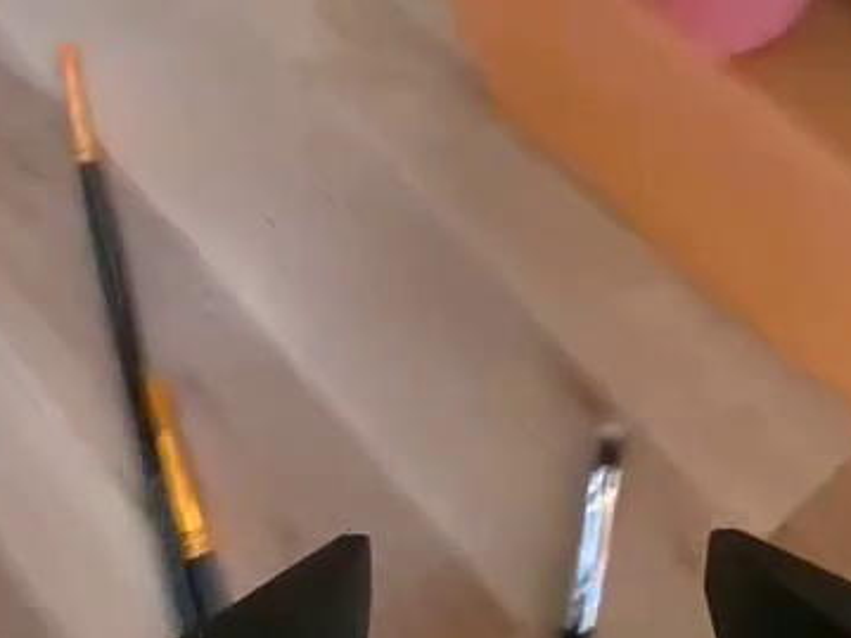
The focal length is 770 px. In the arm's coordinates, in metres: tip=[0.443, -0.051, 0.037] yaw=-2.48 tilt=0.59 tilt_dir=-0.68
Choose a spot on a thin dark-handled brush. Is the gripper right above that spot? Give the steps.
Thin dark-handled brush: pixel (603, 482)
Going straight down, the gripper lands at: (566, 567)
Error right in the picture ~ 0.007 m
Error up in the picture ~ 0.017 m
Picture right, in the arm's axes = (cos(yaw), sin(yaw)) = (cos(-2.48), sin(-2.48)) = (-0.789, -0.614)
Picture up, in the arm's axes = (-sin(yaw), cos(yaw)) = (0.614, -0.789)
Move = error right * picture right + error up * picture up = 0.007 * (-0.789, -0.614) + 0.017 * (0.614, -0.789) = (0.005, -0.018) m
Goal = tip + move = (0.443, -0.051) + (0.005, -0.018) = (0.448, -0.069) m
Distance to move = sqrt(0.005**2 + (-0.018)**2) = 0.019 m
Lined up (within 0.02 m)? 0.019 < 0.02, so yes
